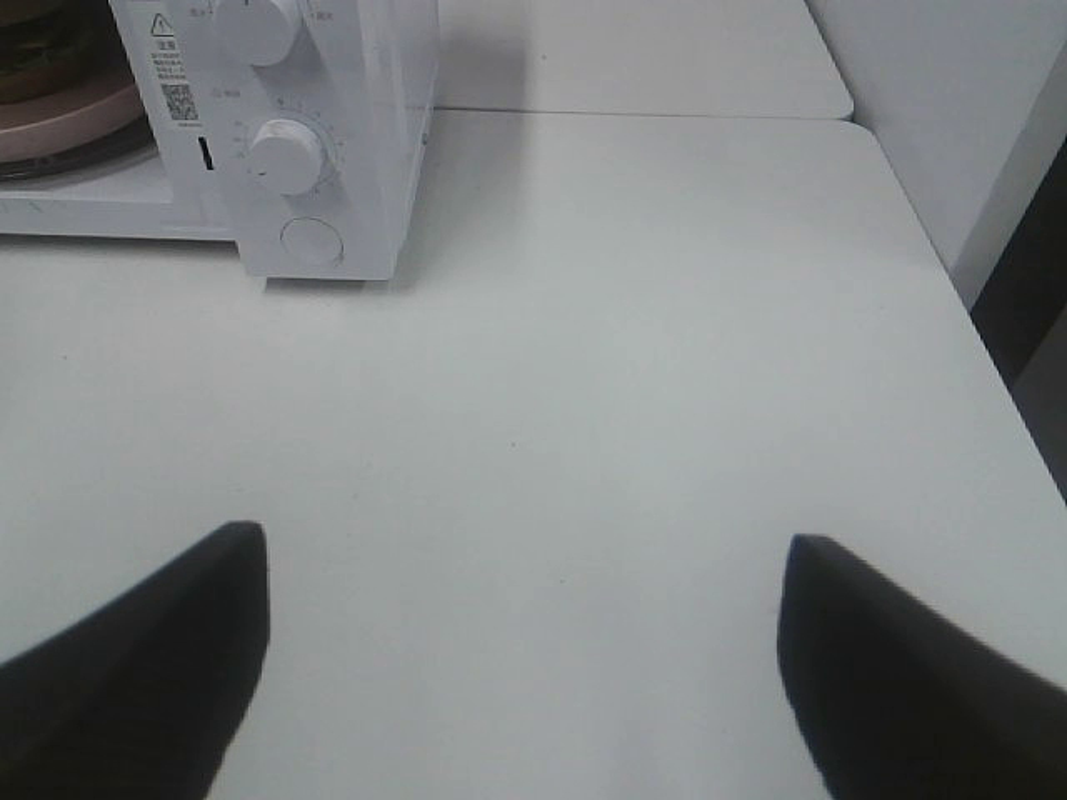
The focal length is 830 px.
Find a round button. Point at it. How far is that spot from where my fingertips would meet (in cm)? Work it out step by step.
Where the fingertips would meet: pixel (534, 586), depth ≈ 12.0 cm
Round button: pixel (312, 242), depth ≈ 50.0 cm
Ahead = object depth − fingertip depth = 50.0 − 12.0 = 38.0 cm
Right of the fingertips ≈ -13.2 cm
Down from the fingertips ≈ -10.7 cm
Straight-line distance = √(ahead² + right² + down²) = √(38.0² + (-13.2)² + (-10.7)²) = 41.6 cm
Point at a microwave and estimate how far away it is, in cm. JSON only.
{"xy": [254, 124], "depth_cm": 44.5}
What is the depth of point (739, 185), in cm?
63.1
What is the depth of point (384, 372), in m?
0.486
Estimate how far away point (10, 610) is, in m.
0.377
